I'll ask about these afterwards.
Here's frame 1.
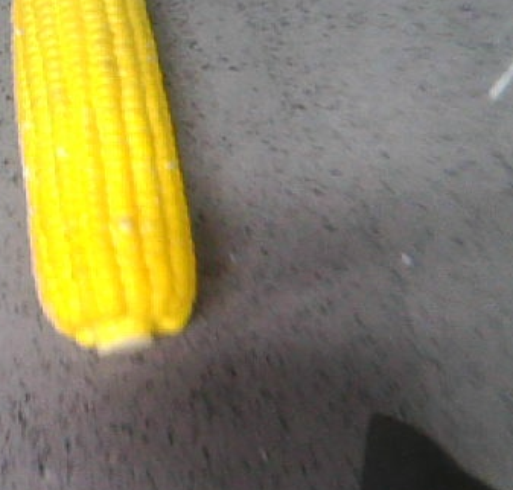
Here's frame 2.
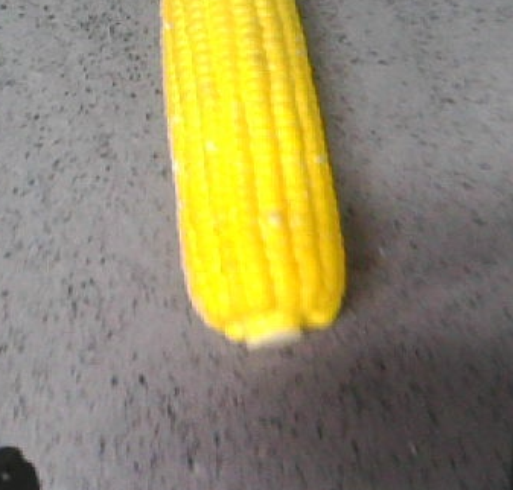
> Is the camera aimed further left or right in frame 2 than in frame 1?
Left
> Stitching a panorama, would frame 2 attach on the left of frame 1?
Yes
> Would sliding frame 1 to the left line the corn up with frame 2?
No
